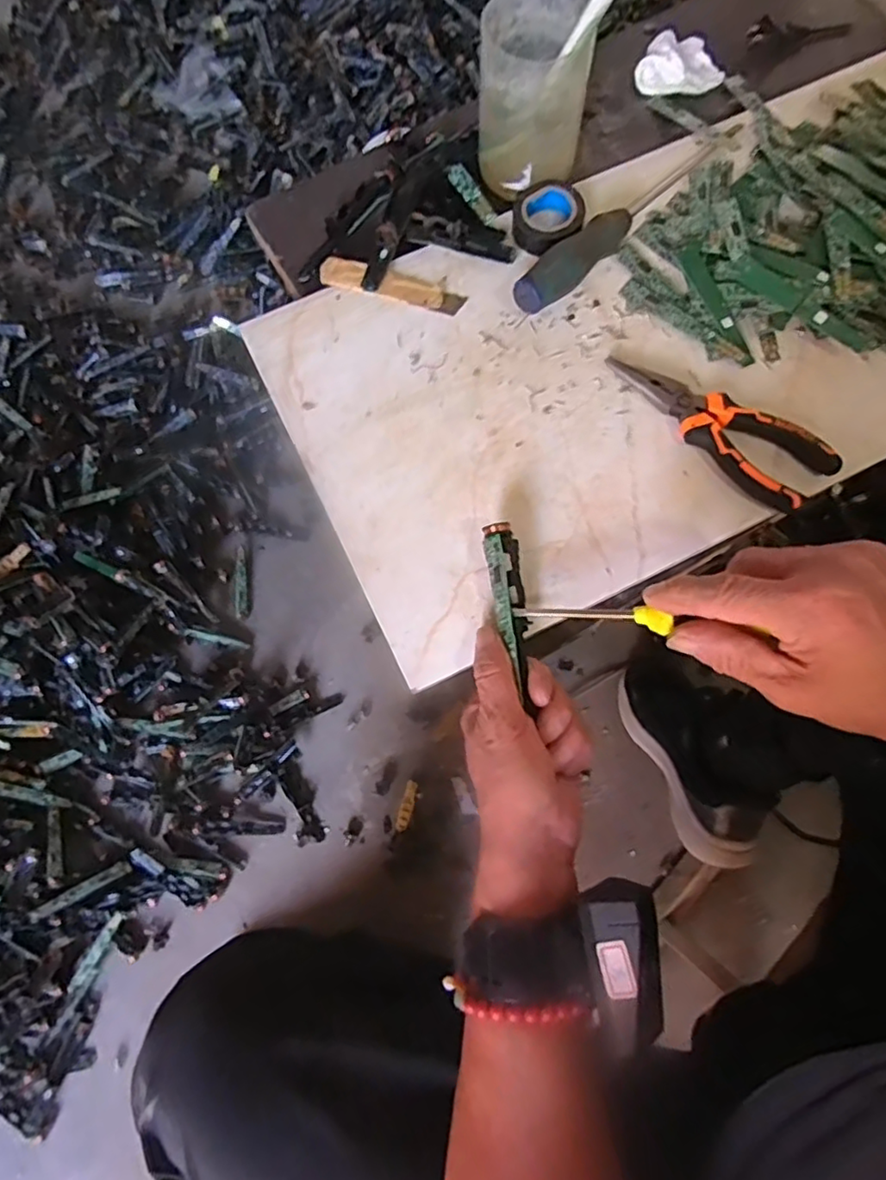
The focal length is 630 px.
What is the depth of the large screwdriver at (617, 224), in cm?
46.3
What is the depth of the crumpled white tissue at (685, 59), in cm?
53.0
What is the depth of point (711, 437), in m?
0.410
